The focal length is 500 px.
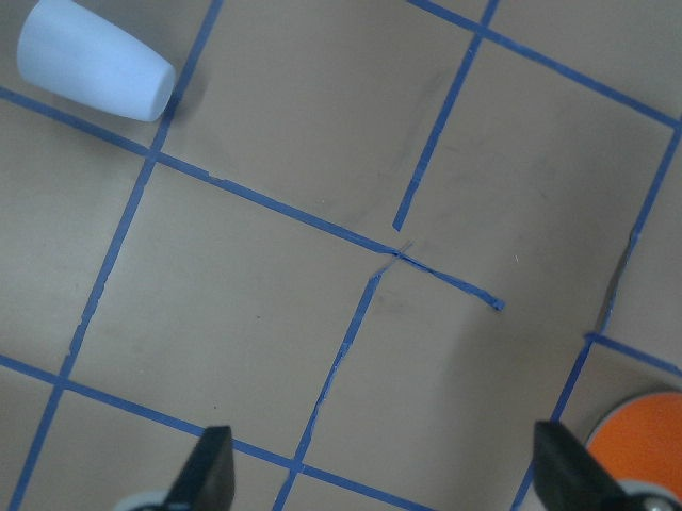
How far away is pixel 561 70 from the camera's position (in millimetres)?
497

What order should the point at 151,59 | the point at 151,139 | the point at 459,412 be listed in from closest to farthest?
the point at 151,59, the point at 151,139, the point at 459,412

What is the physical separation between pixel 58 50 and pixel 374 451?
46.4 cm

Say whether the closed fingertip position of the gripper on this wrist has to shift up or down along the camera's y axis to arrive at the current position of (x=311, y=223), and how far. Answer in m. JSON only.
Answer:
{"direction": "up", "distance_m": 0.091}

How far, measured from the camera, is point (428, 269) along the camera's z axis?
0.501 m

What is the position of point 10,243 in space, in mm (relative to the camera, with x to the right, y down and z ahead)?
(-314, -13, 466)

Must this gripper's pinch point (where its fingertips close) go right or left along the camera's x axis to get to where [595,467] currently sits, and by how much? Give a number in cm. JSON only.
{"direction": "right", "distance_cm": 4.8}

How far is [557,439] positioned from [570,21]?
491mm

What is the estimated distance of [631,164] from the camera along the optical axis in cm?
51.0

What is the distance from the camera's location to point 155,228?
0.476 meters

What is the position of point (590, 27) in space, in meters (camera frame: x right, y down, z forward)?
(0.250, -0.232, 0.496)

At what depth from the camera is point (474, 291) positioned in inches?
19.94

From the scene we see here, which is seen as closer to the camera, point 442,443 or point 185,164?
point 185,164

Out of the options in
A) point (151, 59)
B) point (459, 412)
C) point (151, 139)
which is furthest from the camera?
point (459, 412)

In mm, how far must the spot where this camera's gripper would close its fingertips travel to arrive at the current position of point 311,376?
347

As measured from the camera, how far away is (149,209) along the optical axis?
474 millimetres

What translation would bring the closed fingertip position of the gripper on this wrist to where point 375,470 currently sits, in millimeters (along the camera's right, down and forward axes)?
(22, 163, 352)

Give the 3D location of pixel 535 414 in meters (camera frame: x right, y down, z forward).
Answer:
(0.204, 0.167, 0.522)

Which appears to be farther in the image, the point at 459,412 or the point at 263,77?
the point at 459,412

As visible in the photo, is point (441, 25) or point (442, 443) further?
point (442, 443)

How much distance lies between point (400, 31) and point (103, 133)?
300mm

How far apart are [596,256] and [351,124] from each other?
0.946ft

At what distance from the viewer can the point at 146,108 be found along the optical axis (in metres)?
0.420

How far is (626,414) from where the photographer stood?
519 mm

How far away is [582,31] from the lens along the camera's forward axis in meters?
0.495

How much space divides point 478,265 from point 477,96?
16.9 centimetres

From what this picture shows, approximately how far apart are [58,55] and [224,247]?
208 millimetres
